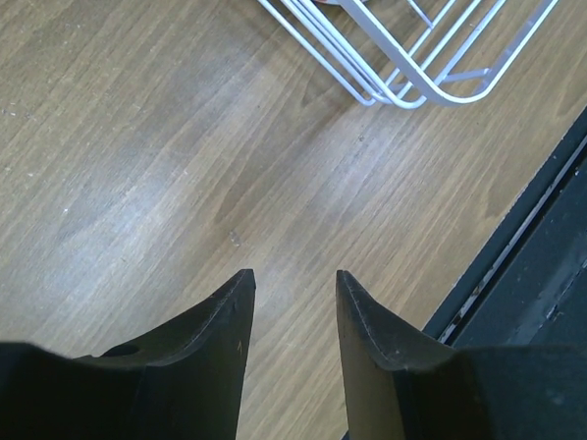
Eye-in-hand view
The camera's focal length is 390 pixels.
the dish rack at column 381, row 85 left-right relation to gripper	right
forward distance from the fingertips along the gripper's pointing direction to the dish rack at column 381, row 85	10.4 centimeters
